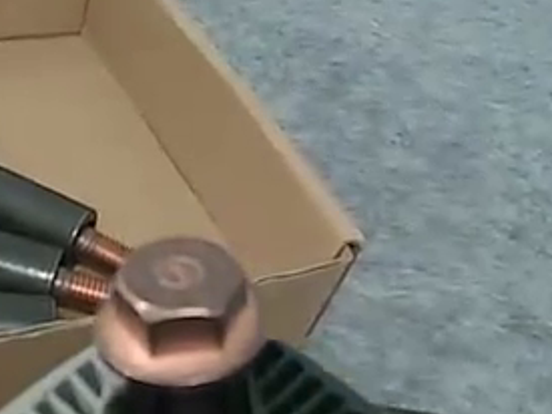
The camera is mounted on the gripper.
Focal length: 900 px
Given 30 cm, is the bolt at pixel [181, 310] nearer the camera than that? yes
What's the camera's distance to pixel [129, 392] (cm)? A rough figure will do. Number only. 12
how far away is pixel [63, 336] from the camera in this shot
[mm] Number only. 216
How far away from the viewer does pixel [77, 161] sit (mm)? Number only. 310
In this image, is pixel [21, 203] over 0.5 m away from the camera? no
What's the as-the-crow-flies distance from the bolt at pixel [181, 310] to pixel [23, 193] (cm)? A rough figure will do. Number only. 16
